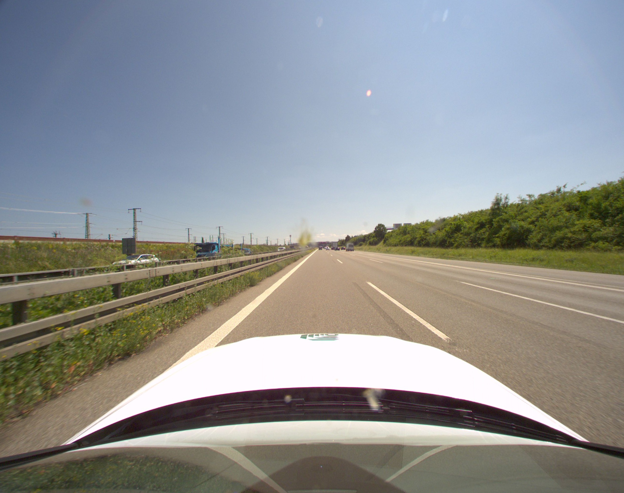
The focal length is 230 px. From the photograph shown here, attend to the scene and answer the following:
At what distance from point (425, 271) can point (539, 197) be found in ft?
87.2

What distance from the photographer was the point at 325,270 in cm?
1526

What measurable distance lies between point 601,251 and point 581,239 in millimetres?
4399

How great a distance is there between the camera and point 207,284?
6386 mm

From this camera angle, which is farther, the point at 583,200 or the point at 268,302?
the point at 583,200

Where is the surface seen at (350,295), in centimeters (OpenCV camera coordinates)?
(105, 155, 725)

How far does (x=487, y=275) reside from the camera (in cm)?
1146

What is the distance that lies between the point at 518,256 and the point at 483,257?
10.7 feet

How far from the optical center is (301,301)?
6.51 meters

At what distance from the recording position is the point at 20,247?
2517 cm

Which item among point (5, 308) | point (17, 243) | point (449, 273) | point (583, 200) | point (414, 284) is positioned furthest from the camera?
point (17, 243)

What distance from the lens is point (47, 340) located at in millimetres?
2661

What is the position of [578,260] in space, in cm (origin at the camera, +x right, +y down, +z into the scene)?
(1796, 106, 1600)

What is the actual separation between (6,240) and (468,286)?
143 feet

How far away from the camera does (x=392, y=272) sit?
1321 centimetres

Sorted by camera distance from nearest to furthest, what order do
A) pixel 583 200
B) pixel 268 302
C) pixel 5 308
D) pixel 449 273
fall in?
pixel 5 308
pixel 268 302
pixel 449 273
pixel 583 200

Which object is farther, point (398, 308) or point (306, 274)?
point (306, 274)

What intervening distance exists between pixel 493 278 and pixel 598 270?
718 centimetres

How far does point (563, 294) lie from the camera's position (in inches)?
272

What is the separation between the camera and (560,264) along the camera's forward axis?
14.9m

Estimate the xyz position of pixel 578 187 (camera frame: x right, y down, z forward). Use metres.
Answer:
(29.21, -6.29, 26.01)

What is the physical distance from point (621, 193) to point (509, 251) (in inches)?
315

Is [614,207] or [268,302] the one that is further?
[614,207]
